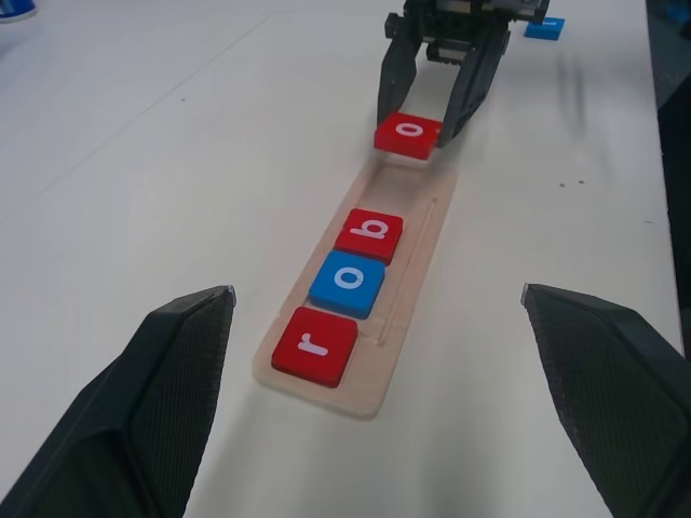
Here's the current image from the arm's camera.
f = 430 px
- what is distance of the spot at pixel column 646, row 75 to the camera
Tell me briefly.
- Roughly 0.341 m.
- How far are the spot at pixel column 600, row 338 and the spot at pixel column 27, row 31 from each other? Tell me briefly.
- Just about 0.647 m.
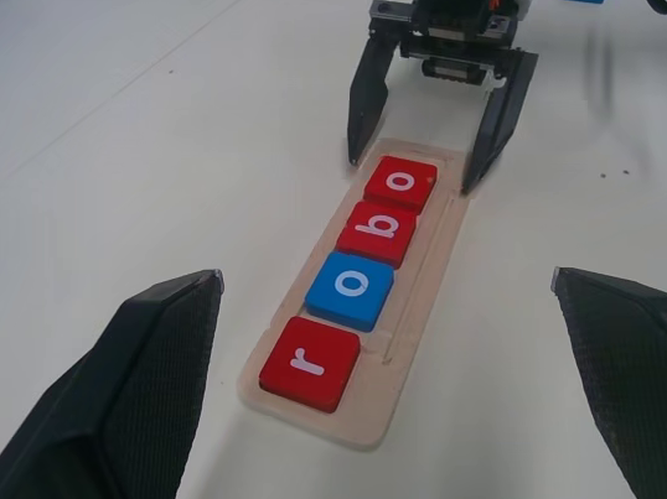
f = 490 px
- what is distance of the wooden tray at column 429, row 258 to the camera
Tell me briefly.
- Roughly 0.220 m.
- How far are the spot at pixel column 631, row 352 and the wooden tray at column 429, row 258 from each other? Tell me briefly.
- Just about 0.144 m.
